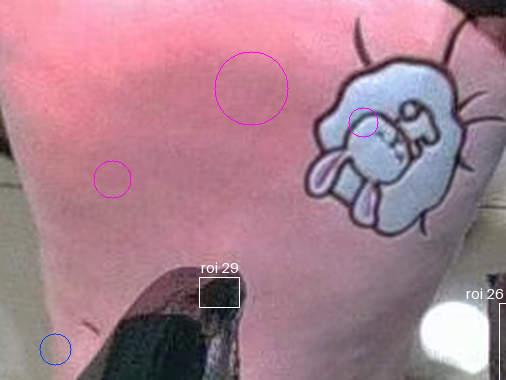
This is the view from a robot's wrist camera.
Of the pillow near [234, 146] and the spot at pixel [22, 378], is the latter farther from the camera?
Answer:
Yes
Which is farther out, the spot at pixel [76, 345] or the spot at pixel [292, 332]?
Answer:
spot at pixel [76, 345]
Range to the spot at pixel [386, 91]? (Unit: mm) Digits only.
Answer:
333
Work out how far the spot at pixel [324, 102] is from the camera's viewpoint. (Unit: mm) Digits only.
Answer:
325
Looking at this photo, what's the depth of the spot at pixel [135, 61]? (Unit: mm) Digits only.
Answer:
324
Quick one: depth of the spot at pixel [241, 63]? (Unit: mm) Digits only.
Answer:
322
